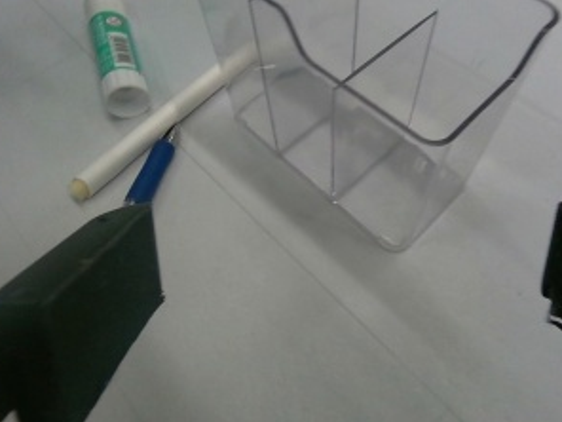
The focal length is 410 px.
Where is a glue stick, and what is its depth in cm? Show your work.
Location: (124, 90)
Opposite edges: (98, 58), (135, 48)
Apparent size = √((135 − 98)² + (58 − 48)²) = 38 px
Physical size ≈ 2.1 cm
Distance = focal length × physical size / apparent size = 410 × 2.1 / 38 = 22.7 cm
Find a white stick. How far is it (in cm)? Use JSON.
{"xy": [93, 177], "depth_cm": 21.9}
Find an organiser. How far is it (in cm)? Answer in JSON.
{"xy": [407, 54], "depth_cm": 16.4}
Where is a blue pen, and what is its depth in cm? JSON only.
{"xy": [149, 177], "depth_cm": 21.4}
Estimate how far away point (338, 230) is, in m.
0.205
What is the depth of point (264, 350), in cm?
17.8
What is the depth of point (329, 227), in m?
0.206
